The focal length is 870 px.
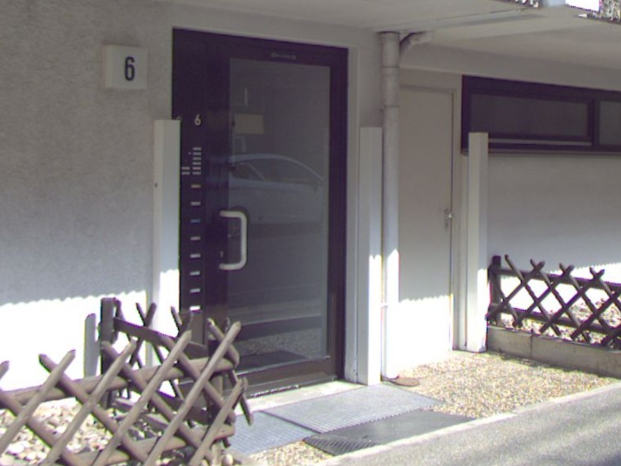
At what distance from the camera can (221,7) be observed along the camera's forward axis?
16.5 feet

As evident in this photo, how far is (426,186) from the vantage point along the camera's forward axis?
6.60 metres

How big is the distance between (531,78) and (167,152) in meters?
3.67

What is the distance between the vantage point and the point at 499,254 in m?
6.95

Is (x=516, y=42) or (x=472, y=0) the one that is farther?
(x=516, y=42)

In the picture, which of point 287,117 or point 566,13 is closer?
point 566,13

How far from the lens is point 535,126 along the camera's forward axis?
732 cm

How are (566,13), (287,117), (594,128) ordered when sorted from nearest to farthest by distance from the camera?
(566,13), (287,117), (594,128)

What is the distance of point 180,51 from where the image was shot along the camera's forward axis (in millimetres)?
4983

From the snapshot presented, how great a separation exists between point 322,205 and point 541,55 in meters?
2.50

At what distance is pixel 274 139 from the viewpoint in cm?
657

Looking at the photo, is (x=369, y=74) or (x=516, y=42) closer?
(x=369, y=74)

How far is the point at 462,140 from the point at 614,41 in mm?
1344

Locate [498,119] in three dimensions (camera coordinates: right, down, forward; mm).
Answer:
(1553, -904, 7028)

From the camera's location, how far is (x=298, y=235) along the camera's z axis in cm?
639

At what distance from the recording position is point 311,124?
621 cm

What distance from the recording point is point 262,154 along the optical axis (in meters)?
6.69

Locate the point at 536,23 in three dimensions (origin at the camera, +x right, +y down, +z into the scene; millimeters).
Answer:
(1448, -1285, 5408)

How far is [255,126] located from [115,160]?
2.20 meters

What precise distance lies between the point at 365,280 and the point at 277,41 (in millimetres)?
1640

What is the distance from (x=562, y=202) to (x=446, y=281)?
147 cm

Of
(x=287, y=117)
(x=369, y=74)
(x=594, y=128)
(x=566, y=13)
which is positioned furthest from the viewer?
(x=594, y=128)

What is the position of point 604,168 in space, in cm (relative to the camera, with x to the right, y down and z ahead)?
(271, -57, 789)
